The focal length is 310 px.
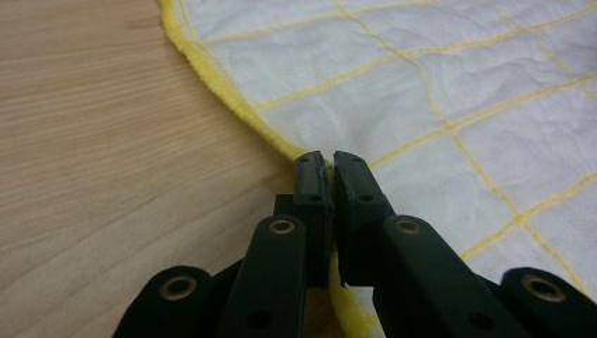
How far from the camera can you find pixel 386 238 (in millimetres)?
67

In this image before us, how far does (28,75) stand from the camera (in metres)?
0.123

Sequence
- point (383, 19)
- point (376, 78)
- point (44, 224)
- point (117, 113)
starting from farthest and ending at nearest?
point (383, 19)
point (376, 78)
point (117, 113)
point (44, 224)

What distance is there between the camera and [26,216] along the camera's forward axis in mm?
96

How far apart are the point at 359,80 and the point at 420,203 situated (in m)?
0.065

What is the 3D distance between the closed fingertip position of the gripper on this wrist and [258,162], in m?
0.027

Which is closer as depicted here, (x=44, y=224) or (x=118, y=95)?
(x=44, y=224)

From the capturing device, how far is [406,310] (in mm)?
58

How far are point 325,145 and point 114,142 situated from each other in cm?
7.9

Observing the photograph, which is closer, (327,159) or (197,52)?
(327,159)

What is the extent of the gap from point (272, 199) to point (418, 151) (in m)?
0.067

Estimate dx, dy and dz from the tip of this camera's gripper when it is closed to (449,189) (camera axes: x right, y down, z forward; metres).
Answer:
(0.052, 0.001, 0.010)

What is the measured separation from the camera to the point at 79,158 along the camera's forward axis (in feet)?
0.355

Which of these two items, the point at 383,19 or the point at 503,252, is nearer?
the point at 503,252

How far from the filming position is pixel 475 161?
0.433ft

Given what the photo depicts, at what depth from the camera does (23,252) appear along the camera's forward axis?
0.091 m

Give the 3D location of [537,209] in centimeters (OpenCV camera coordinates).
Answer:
(9.7, 1.6, 12.3)

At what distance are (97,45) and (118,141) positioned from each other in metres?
0.055

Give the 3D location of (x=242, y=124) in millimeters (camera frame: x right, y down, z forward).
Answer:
(-23, -18, 125)

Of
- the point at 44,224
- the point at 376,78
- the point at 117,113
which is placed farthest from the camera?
the point at 376,78

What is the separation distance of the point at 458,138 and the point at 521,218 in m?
0.041

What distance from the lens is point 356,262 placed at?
7.7 centimetres

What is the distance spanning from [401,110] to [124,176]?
0.389 feet

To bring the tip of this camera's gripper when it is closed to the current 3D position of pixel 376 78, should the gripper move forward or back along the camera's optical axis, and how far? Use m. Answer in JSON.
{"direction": "forward", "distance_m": 0.036}

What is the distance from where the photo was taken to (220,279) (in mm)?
62

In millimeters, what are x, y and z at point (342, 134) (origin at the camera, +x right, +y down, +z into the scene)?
(19, -15, 130)

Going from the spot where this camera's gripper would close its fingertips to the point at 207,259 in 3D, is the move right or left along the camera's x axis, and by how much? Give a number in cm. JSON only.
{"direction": "left", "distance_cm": 3.9}
